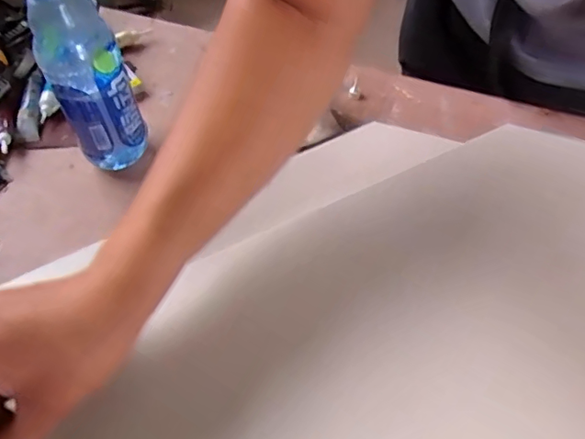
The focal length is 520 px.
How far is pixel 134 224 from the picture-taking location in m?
0.326

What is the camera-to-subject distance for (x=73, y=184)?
0.496 metres

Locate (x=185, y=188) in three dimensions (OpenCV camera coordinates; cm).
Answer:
(-6.9, -2.0, 32.9)

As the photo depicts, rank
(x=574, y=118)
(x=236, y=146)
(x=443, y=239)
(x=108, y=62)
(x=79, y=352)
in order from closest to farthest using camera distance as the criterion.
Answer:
(x=79, y=352), (x=236, y=146), (x=108, y=62), (x=443, y=239), (x=574, y=118)

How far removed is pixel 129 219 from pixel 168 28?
0.396m

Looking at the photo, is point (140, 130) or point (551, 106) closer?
point (140, 130)

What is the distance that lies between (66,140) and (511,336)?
1.490 ft

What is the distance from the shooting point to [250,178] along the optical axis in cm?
34.6

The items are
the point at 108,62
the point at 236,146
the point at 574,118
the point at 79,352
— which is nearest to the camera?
the point at 79,352

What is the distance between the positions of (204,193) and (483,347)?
0.840ft

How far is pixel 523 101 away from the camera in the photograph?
21.67 inches

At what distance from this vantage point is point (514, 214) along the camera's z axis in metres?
0.469

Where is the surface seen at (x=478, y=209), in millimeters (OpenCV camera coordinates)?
(162, -10, 469)

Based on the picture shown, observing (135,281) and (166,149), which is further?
(166,149)

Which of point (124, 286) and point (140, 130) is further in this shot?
point (140, 130)

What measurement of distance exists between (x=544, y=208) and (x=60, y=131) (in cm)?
47.2

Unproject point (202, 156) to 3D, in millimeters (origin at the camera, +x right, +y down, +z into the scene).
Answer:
(-60, -42, 336)

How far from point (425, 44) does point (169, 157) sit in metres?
0.391

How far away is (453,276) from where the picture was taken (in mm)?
449

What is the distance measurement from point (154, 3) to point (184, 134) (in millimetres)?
1644

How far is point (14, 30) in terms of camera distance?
55.4cm

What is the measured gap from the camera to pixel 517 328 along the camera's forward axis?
1.423 feet

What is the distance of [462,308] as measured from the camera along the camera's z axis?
0.441 meters
